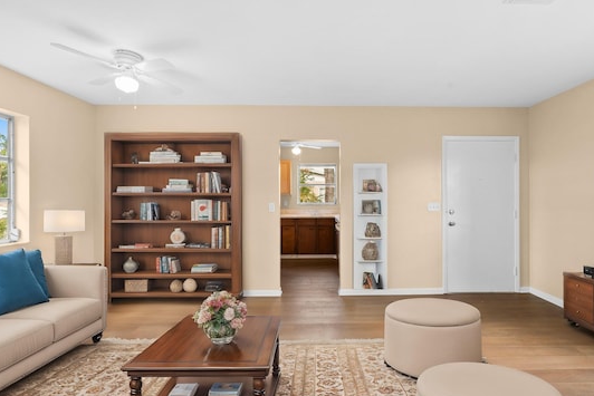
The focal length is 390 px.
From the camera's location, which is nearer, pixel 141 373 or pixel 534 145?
pixel 141 373

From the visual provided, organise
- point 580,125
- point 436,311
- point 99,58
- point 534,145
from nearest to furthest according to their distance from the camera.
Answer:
1. point 436,311
2. point 99,58
3. point 580,125
4. point 534,145

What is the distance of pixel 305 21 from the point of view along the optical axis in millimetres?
2915

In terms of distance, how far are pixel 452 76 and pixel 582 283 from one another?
7.88 ft

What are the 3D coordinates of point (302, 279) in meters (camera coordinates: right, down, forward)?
(0.09, 1.33, 6.35)

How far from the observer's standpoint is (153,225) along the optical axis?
17.8 ft

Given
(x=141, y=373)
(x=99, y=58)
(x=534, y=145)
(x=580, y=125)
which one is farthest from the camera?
(x=534, y=145)

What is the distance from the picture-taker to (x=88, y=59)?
371 centimetres

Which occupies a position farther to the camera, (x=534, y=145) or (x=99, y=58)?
(x=534, y=145)

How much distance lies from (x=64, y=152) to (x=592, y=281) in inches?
228

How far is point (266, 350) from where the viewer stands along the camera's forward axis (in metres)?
2.17

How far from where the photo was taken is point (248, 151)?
17.5 ft

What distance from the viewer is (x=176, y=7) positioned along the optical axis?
9.02ft

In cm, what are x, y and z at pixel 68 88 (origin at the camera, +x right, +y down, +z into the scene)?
(-260, -124, 468)

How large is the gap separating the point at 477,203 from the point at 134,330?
4.47 meters

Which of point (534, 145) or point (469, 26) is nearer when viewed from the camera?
point (469, 26)

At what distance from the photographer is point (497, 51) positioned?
3.38 meters

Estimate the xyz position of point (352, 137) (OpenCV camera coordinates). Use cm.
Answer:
(76, -82, 533)

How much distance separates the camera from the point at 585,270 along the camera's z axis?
11.9ft

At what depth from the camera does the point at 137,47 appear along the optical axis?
3414mm

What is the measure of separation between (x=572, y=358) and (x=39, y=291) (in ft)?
14.1

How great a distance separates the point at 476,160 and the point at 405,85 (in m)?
1.72

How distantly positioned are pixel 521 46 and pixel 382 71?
4.08 ft
